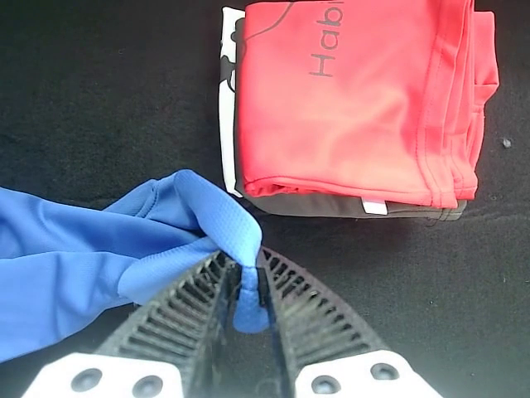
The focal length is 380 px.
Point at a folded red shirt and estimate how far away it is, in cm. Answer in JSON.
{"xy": [347, 109], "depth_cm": 24.6}
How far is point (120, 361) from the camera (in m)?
0.076
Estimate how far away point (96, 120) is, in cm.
28.9
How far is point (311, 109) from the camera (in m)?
0.242
